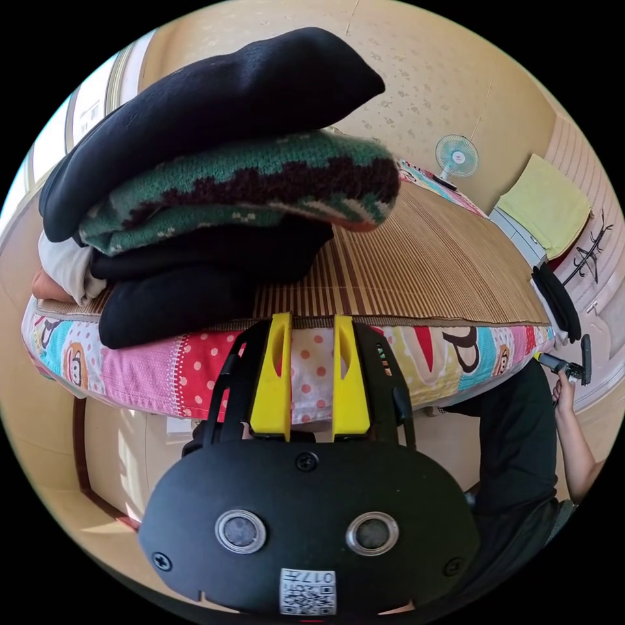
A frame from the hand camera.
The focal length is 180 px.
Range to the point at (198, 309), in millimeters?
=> 180
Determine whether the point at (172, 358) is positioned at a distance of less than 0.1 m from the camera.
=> No
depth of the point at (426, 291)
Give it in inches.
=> 12.6
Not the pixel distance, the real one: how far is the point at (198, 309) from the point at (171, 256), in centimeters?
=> 8.3
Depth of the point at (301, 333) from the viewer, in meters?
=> 0.235
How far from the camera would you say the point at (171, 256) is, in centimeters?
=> 17.9
